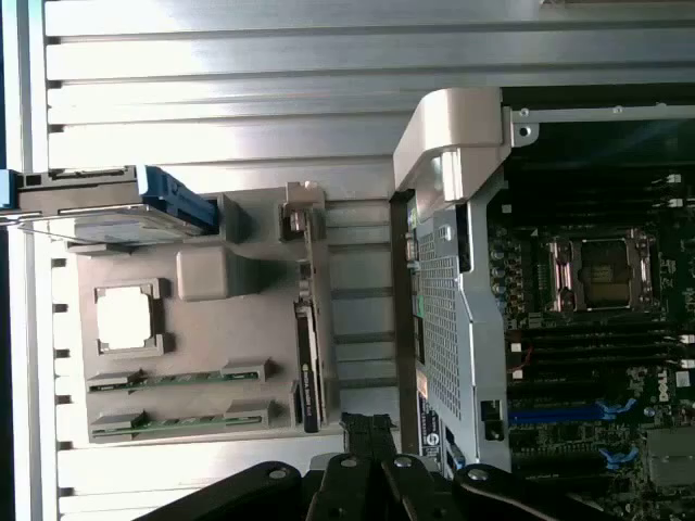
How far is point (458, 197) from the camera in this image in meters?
0.222

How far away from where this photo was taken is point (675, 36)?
393mm

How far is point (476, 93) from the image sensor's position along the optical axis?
0.709 ft

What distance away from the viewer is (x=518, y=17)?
15.56 inches

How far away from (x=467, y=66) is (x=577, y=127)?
0.193 m

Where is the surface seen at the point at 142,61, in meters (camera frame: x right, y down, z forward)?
(-0.184, -0.185, 0.382)

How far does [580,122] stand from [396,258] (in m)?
0.178

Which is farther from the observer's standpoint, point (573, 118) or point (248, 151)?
point (248, 151)

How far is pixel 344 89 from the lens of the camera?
1.275ft

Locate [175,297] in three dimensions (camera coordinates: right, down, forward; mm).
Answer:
(-147, 28, 366)

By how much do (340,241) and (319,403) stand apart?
5.79 inches

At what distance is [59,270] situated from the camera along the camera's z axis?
1.223ft

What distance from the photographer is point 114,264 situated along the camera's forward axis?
0.366 meters

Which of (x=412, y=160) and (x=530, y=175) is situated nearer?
(x=412, y=160)

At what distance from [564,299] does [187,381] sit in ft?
1.072

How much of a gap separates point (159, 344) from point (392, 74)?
314 mm

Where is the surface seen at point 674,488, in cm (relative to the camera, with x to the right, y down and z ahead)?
(28.4, 19.3, 36.6)

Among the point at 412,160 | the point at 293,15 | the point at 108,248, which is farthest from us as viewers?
the point at 293,15

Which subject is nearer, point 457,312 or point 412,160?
point 457,312

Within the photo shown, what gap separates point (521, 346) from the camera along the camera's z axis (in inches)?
14.27

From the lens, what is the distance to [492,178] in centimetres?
23.2

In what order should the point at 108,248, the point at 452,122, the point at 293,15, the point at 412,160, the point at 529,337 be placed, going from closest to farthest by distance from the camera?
the point at 452,122 < the point at 412,160 < the point at 108,248 < the point at 529,337 < the point at 293,15

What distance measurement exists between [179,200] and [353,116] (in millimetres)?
195
